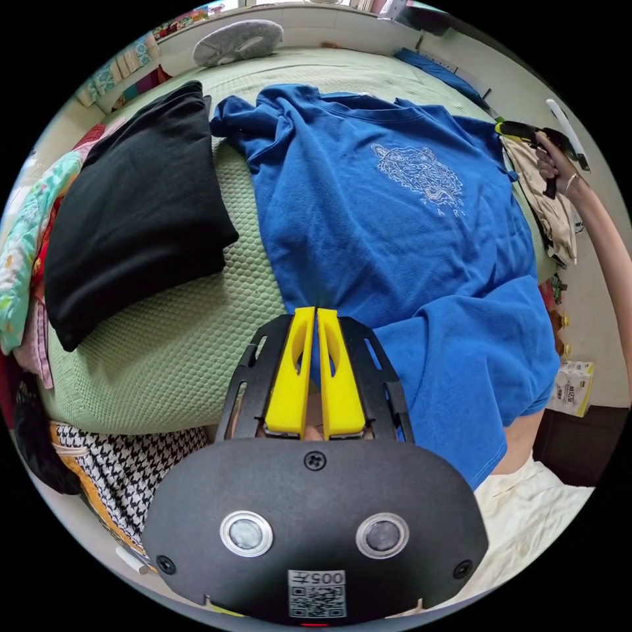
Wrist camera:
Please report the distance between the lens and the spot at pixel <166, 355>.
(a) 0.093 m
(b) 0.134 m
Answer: b
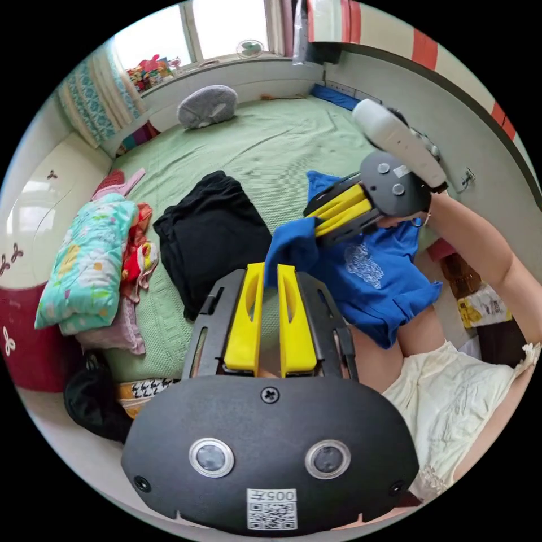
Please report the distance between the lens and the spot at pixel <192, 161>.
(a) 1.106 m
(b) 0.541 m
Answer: b
